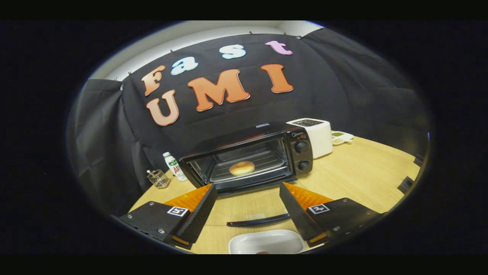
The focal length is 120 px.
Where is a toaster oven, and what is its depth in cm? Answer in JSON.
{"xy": [253, 144], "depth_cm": 31.1}
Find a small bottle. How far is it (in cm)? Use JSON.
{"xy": [173, 166], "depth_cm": 50.8}
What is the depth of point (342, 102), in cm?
72.7
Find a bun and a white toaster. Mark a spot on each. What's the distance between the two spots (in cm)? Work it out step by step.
Bun: pixel (243, 167), depth ≈ 38.0 cm
White toaster: pixel (317, 127), depth ≈ 40.0 cm
Difference in the image plane ≈ 31.1 cm
Depth difference = 40.0 - 38.0 = 2.0 cm
Distance = sqrt(difference in the image plane^2 + depth difference^2) = sqrt(31.1^2 + 2.0^2) = 31.2 cm
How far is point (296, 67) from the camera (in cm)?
66.6
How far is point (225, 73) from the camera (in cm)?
67.5
